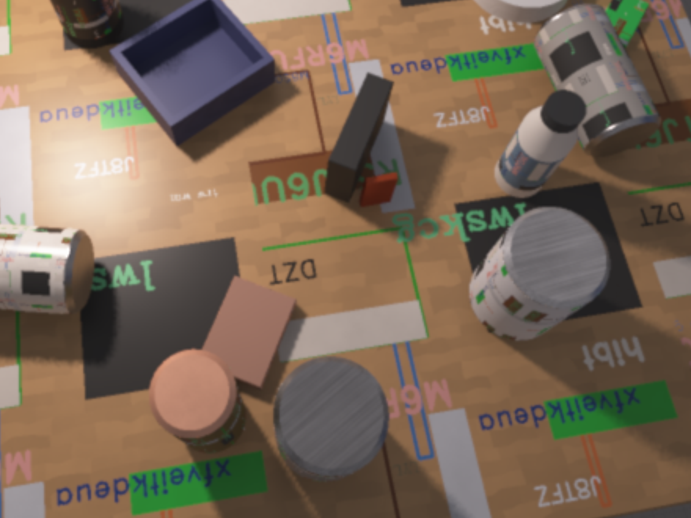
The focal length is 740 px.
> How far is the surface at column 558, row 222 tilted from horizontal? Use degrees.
~0°
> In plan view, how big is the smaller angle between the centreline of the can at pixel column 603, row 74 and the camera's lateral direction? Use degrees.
~73°
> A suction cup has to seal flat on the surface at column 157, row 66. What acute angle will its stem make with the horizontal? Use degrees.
~90°
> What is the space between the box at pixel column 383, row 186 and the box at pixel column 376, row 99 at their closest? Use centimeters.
~0.7 centimetres
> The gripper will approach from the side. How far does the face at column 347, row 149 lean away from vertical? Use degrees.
~90°
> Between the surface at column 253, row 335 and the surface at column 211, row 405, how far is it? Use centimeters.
~14.0 centimetres
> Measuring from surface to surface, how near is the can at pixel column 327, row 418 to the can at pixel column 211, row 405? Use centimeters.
~2.3 centimetres
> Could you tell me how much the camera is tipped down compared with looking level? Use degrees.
~71°
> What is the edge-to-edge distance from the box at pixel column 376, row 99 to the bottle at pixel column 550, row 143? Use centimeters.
~10.7 centimetres
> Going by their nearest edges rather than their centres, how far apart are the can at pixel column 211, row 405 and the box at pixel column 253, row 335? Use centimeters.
~0.6 centimetres
